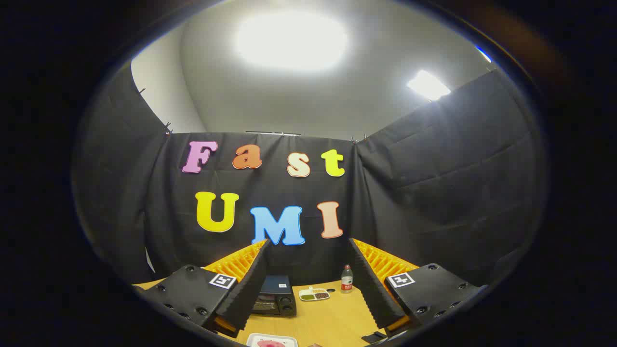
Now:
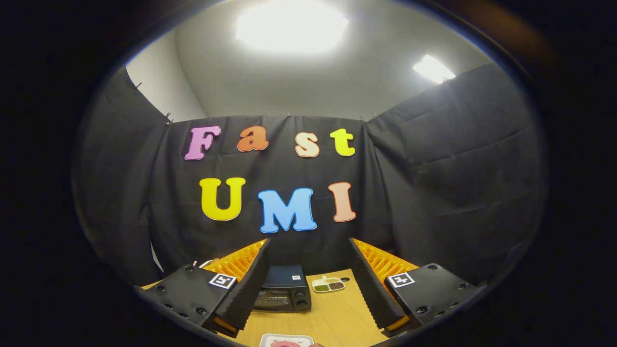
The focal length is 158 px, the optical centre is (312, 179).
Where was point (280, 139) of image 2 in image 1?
[274, 158]
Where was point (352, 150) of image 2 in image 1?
[341, 171]
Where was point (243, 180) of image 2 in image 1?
[236, 196]
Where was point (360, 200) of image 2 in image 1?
[348, 219]
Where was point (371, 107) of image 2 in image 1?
[364, 126]
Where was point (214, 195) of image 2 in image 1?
[209, 208]
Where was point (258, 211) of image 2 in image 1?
[249, 226]
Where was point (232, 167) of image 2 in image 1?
[226, 183]
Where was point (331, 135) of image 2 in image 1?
[322, 155]
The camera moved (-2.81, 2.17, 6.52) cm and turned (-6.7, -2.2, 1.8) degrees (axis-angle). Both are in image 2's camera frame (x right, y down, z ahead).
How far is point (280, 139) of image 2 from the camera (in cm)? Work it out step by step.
In image 1: (274, 158)
Lens distortion: too large to triangulate
Depth ≈ 117.2 cm
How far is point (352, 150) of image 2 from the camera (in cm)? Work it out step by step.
In image 1: (341, 171)
Lens distortion: small
Without the rotation = (341, 171) rotated by (6.7, 2.2, -1.8) degrees = (347, 151)
Parallax in x = 347 − 352 = -5 px, too small to triangulate
Depth ≈ 125.6 cm
